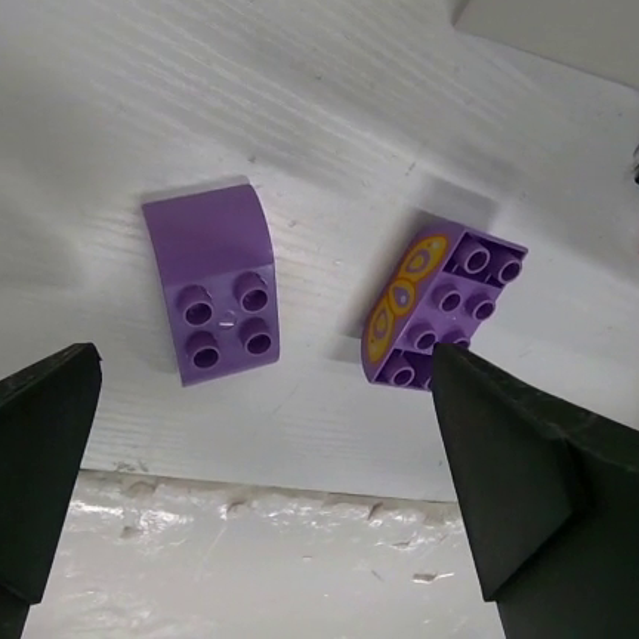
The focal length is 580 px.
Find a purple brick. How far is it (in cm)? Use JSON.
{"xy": [212, 246], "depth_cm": 15.8}
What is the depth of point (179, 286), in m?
0.153
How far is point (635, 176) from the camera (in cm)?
21.8
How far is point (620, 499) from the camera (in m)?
0.064
